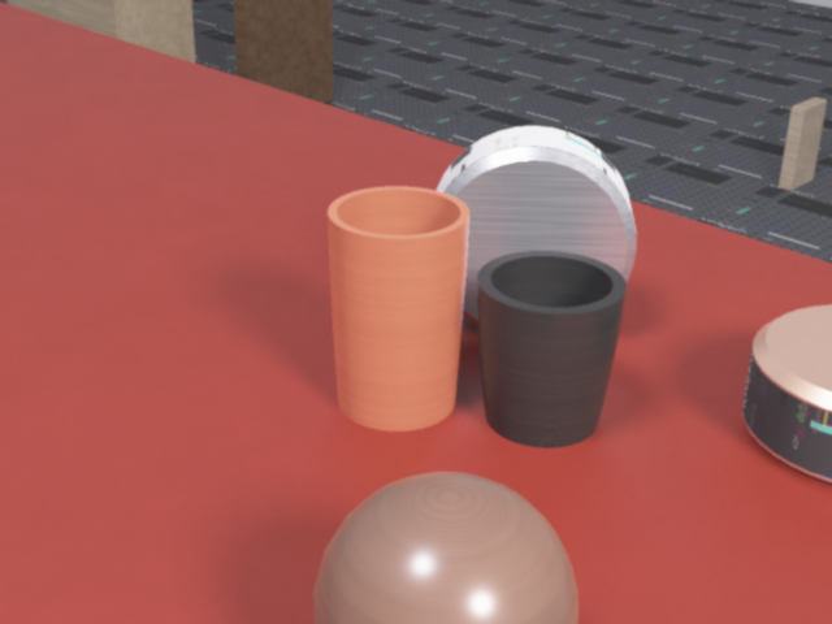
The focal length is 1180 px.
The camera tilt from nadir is 64°.
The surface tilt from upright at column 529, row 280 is 3°.
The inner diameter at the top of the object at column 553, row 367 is 1.7 in.
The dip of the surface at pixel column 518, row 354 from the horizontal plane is 86°.
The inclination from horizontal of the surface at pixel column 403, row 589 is 50°.
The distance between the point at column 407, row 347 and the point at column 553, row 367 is 2.0 in.
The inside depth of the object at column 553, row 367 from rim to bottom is 2.1 in.
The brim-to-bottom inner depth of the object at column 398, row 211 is 2.9 in.
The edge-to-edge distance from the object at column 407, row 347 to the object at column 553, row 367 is 0.2 in.
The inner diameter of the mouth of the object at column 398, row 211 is 1.7 in.
